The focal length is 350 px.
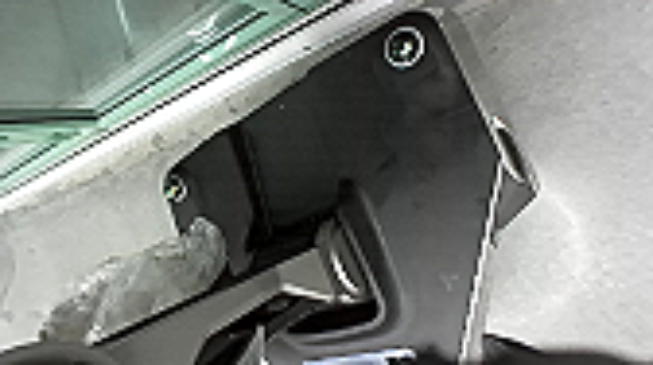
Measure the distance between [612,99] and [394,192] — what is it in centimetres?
43.7

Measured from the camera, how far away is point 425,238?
0.490 m

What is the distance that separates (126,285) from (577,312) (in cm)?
78.4

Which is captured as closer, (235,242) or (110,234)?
(235,242)

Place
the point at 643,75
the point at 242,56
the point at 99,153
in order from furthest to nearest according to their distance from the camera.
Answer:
the point at 99,153 > the point at 242,56 > the point at 643,75

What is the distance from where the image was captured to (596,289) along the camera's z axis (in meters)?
0.659

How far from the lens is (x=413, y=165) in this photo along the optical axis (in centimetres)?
48.7

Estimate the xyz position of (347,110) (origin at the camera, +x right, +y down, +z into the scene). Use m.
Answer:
(0.033, -0.107, 0.523)

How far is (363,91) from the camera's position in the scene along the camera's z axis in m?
0.507

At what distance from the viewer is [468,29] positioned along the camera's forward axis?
26.16 inches

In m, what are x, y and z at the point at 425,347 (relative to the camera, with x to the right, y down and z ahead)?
(0.145, 0.241, 0.511)

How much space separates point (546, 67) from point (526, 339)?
54.5cm

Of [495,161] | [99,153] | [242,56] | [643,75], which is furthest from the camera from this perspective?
[99,153]

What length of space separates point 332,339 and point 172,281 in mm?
272

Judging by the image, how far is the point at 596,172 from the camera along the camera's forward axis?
0.630 metres

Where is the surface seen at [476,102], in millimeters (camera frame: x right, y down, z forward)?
(190, -101, 444)

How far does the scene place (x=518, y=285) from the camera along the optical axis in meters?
0.714

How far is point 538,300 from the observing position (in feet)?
2.315

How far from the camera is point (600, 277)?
2.147 ft

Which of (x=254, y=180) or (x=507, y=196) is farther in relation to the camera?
(x=254, y=180)

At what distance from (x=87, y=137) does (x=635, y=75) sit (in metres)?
1.527

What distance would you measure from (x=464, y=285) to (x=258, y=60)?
0.682 m
